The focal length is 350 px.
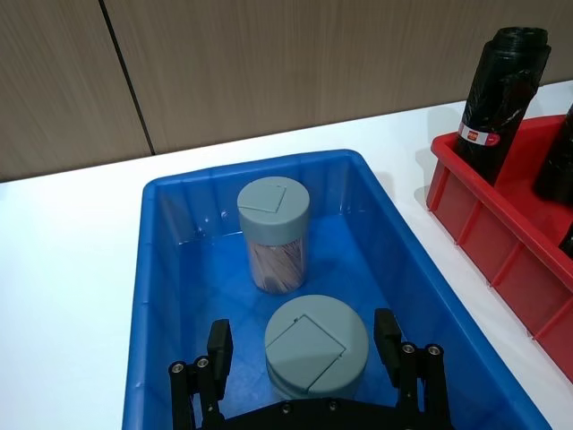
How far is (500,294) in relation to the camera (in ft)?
0.905

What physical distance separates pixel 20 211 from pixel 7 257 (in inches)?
2.62

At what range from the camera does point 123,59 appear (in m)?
0.364

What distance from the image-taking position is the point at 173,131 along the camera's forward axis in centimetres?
42.8

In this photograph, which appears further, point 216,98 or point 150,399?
point 216,98

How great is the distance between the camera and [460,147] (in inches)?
11.44

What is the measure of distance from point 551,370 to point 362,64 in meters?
0.368

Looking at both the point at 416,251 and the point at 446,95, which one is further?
the point at 446,95

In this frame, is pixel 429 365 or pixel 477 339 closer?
pixel 429 365

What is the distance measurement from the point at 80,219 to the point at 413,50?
44.1 cm

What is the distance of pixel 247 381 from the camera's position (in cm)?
23.2

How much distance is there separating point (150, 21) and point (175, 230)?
0.213 m

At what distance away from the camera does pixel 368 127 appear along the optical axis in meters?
0.476

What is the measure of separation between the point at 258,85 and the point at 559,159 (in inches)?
12.60

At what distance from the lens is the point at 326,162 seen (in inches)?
11.76

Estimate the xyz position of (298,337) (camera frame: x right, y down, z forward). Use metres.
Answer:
(0.005, 0.058, 0.162)

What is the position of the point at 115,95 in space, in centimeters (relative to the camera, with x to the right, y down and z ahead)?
(-18.8, -12.5, 38.1)

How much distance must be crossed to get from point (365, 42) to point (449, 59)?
0.446 ft

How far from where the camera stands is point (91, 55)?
350 millimetres

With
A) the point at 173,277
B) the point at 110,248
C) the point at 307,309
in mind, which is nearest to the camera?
the point at 307,309

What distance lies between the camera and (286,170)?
294mm

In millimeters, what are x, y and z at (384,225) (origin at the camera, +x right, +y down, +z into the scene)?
(69, 11, 252)

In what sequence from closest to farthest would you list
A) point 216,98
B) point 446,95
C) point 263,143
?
1. point 216,98
2. point 263,143
3. point 446,95
